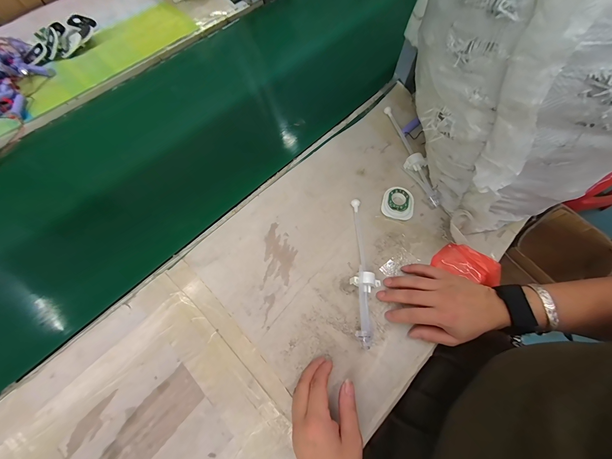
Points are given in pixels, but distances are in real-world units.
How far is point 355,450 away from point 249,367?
5.99 inches

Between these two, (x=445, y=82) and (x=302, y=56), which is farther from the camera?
(x=302, y=56)

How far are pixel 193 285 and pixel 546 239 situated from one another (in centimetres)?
127.2

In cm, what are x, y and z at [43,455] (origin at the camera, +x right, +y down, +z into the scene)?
(-30.1, 26.0, 30.0)

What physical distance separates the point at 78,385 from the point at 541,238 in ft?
4.62

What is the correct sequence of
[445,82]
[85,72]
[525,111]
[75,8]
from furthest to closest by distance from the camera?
[75,8] → [85,72] → [445,82] → [525,111]

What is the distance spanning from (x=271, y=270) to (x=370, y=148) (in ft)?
0.92

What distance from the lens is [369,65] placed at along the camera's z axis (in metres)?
0.88

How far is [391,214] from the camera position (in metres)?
0.41

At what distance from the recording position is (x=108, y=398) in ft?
1.07

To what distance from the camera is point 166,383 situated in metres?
0.33

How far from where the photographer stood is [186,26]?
597 mm

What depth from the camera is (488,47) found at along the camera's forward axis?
0.24 m

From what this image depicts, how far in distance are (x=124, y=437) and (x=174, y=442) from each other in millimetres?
60

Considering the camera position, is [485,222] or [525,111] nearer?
[525,111]

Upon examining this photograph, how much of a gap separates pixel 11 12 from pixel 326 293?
3.503ft

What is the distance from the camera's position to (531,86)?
0.738 ft

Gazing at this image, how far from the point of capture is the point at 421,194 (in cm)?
42.6

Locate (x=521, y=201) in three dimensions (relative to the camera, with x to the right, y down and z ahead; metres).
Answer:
(0.275, -0.035, 0.332)

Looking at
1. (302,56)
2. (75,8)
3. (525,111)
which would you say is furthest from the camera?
(302,56)

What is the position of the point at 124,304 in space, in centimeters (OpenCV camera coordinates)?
(-24.8, 10.2, 35.5)

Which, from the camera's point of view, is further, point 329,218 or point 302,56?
point 302,56

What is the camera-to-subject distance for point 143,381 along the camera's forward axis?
33.1 cm
